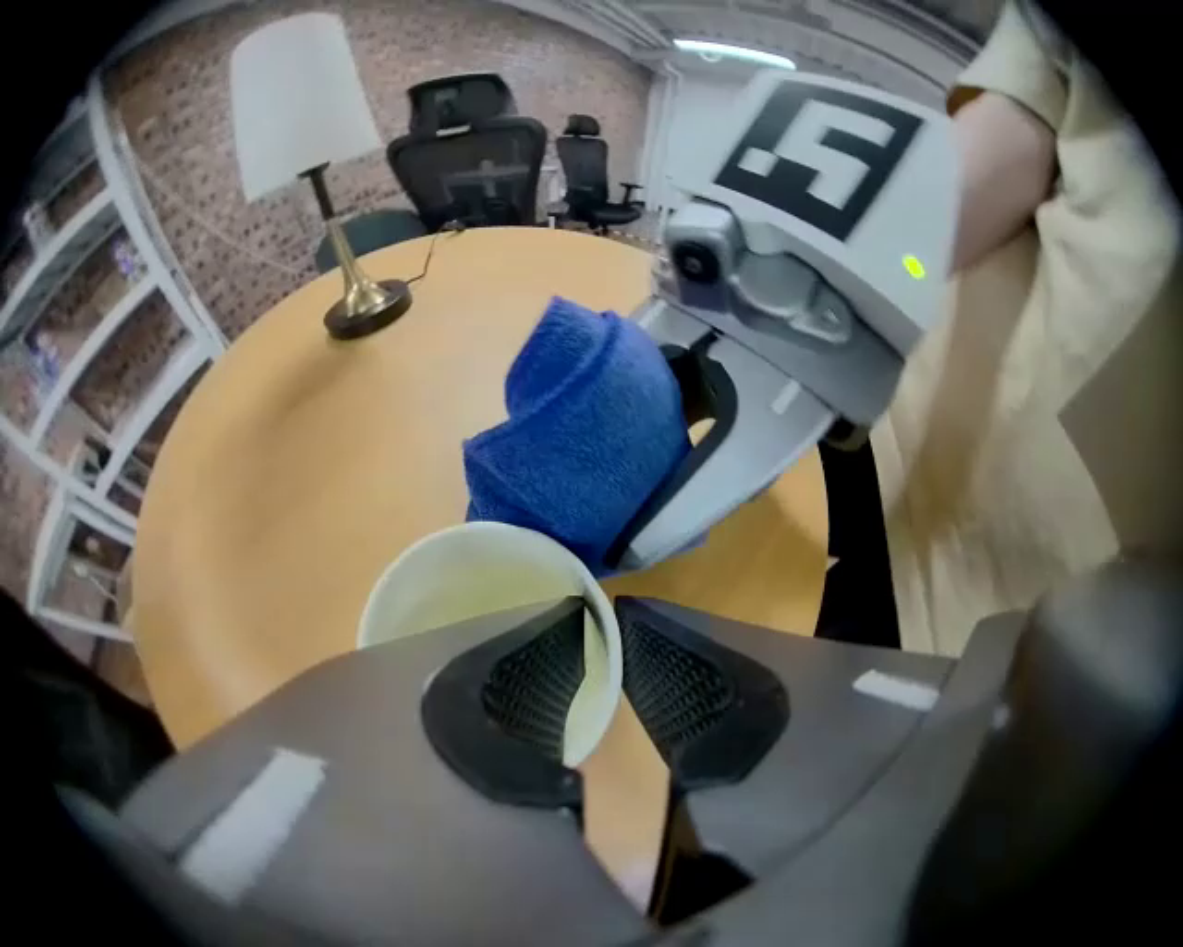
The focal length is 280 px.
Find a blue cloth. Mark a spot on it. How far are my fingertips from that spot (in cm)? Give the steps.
Where the fingertips would meet: pixel (614, 593), depth ≈ 11.0 cm
Blue cloth: pixel (594, 431), depth ≈ 10.1 cm
Forward = object depth - fingertip depth = 10.1 - 11.0 = -0.9 cm
Right of the fingertips ≈ -0.8 cm
Down from the fingertips ≈ -6.5 cm
Total distance = √(forward² + right² + down²) = √((-0.9)² + (-0.8)² + (-6.5)²) = 6.6 cm
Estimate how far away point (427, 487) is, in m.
0.187
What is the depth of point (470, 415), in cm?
22.4
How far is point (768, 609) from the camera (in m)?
0.159
